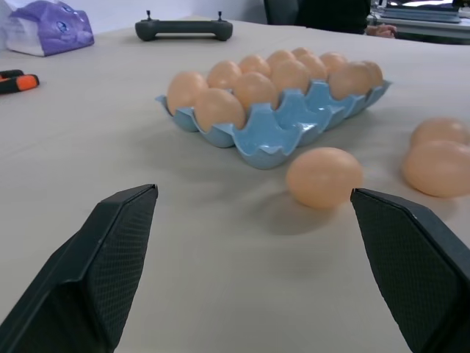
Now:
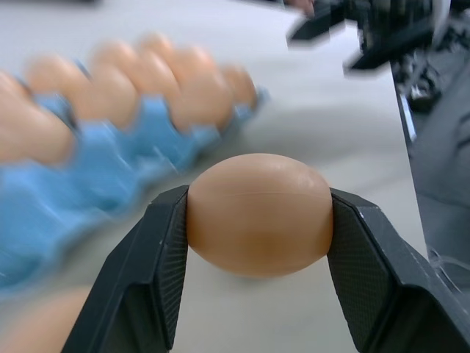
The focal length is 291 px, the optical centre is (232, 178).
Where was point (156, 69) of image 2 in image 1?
[314, 62]
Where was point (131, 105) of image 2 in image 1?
[305, 81]
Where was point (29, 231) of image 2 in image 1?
[268, 140]
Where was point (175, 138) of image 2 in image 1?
[335, 103]
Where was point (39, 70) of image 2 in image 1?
[248, 60]
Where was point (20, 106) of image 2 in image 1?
[254, 74]
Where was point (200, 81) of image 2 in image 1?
[347, 69]
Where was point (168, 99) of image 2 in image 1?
[327, 79]
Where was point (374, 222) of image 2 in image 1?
on the gripper
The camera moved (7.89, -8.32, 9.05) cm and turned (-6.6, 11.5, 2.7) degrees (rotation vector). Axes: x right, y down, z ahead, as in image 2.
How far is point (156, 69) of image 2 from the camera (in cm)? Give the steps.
Same point in image 1: (314, 62)
Lens distortion: small
Without the rotation = (314, 62) rotated by (6.6, -11.5, -2.7) degrees = (250, 23)
Parallax in x = 250 - 156 = 94 px
Pixels from centre = 250 - 232 = 18 px
Depth = (focal length * move right - pixels from centre * move ahead) / parallax = (291 * 7.89 - 18 * 9.05) / 94 = (2295.99 - 162.9) / 94 = 2133.09 / 94 = 22.7 cm
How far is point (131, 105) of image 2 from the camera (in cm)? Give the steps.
Same point in image 1: (305, 81)
Lens distortion: small
Without the rotation = (305, 81) rotated by (6.6, -11.5, -2.7) degrees = (242, 43)
Parallax in x = 242 - 131 = 111 px
Pixels from centre = 242 - 232 = 10 px
Depth = (focal length * move right - pixels from centre * move ahead) / parallax = (291 * 7.89 - 10 * 9.05) / 111 = (2295.99 - 90.5) / 111 = 2205.49 / 111 = 19.9 cm
